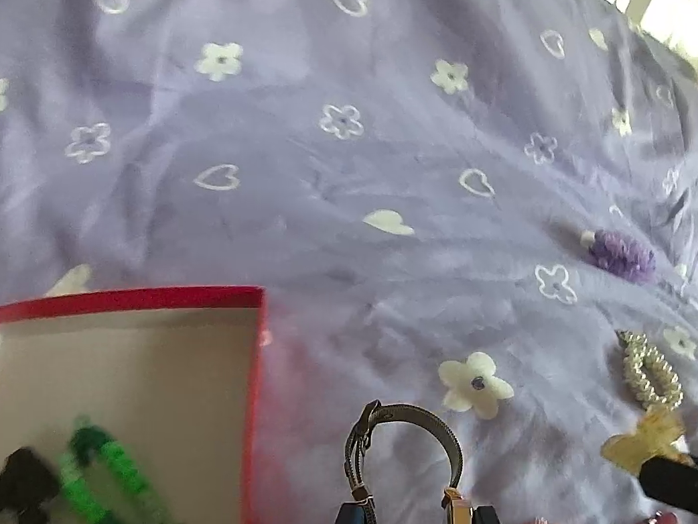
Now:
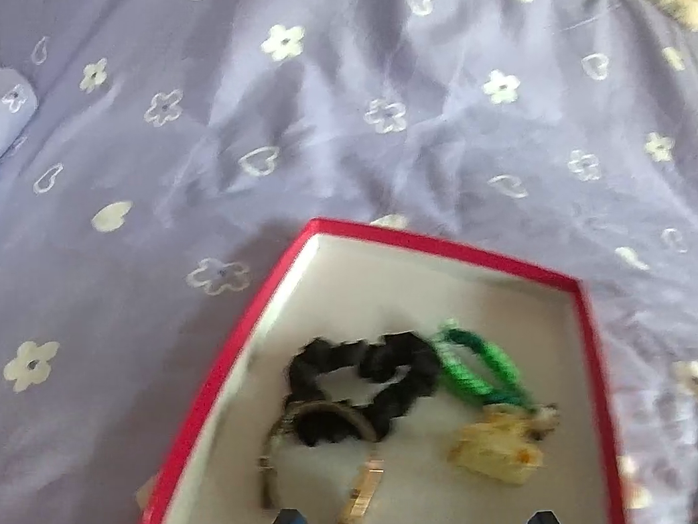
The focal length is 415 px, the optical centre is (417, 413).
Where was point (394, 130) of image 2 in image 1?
[96, 156]
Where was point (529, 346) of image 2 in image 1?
[185, 411]
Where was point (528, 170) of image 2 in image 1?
[254, 148]
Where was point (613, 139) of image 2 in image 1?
[383, 80]
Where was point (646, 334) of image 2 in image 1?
[392, 332]
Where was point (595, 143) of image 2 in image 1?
[356, 91]
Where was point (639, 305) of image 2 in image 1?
[385, 290]
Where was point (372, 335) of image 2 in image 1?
[21, 447]
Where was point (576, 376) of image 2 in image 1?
[242, 443]
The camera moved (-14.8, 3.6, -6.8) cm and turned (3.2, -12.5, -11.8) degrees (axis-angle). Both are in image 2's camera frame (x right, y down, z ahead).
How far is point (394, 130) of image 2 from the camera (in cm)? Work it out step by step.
Match in image 1: (96, 156)
Lens distortion: too large to triangulate
Depth ≈ 35.2 cm
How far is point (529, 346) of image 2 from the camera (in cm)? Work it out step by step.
Match in image 1: (185, 411)
Lens distortion: too large to triangulate
Depth ≈ 27.3 cm
